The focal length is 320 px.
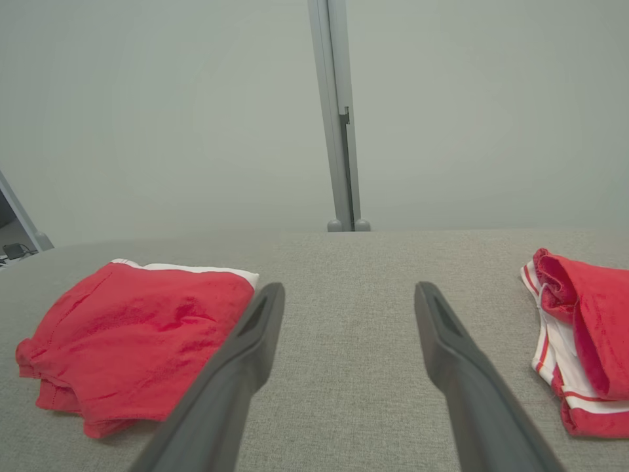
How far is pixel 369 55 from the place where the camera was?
65.7cm

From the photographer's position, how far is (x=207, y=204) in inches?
36.29

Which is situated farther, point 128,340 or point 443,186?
point 443,186

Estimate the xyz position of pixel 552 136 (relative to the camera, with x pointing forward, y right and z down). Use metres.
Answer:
(0.640, 0.492, -0.210)

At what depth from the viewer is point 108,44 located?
0.769m

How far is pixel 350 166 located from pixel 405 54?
253 millimetres

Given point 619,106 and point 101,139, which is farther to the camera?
point 101,139

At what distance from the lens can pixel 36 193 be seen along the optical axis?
40.75 inches

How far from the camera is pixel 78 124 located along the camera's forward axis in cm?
88.4

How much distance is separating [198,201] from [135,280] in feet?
2.061

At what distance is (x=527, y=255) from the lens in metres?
0.377

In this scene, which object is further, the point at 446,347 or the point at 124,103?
the point at 124,103

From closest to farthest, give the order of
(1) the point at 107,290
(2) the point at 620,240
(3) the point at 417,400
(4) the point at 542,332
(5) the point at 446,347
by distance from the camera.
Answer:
(5) the point at 446,347 < (3) the point at 417,400 < (4) the point at 542,332 < (1) the point at 107,290 < (2) the point at 620,240

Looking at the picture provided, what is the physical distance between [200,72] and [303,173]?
1.008 ft

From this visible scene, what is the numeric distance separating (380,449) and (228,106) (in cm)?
76.2

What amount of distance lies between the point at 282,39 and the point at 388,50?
0.704 ft

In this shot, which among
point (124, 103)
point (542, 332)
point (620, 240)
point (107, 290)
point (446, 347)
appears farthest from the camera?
point (124, 103)

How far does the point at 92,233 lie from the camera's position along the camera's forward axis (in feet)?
3.507

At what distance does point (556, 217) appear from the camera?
71.4 cm

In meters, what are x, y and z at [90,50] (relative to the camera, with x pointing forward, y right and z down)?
(0.784, -0.507, -0.420)

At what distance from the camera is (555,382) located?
207 mm

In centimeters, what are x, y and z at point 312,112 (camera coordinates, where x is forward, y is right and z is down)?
(74.1, -0.6, -27.4)

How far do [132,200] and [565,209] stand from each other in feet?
3.712
